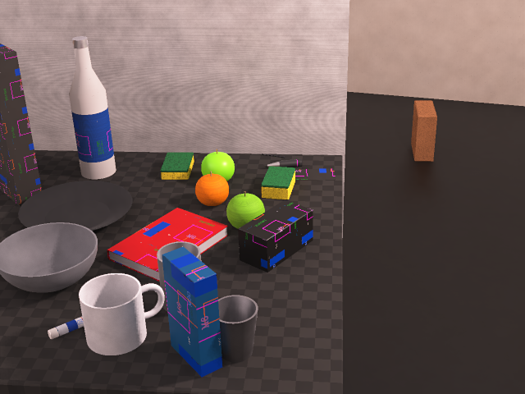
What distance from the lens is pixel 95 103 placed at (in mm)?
1558

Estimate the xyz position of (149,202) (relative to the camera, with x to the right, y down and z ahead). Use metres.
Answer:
(-0.230, 0.011, 1.534)

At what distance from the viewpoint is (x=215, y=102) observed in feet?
6.273

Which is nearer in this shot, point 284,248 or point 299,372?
point 299,372

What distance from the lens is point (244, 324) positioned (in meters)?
1.054

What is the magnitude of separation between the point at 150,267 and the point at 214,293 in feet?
0.964

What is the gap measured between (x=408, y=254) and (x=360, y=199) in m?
0.437

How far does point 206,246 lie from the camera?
136.5cm

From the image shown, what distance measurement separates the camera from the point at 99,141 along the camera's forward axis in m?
1.597

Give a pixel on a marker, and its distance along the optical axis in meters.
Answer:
(287, 163), 1.648 meters

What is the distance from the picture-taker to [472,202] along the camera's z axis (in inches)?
120.29

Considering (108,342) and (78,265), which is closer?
(108,342)

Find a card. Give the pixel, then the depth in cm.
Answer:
(315,175), 162.1 cm

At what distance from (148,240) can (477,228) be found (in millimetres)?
1830

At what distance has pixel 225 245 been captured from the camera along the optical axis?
4.521 ft

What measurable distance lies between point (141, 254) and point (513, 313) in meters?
1.505

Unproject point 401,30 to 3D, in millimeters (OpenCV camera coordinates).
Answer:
(736, -879, 3974)

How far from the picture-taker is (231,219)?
1.399 m

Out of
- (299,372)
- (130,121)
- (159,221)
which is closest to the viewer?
(299,372)
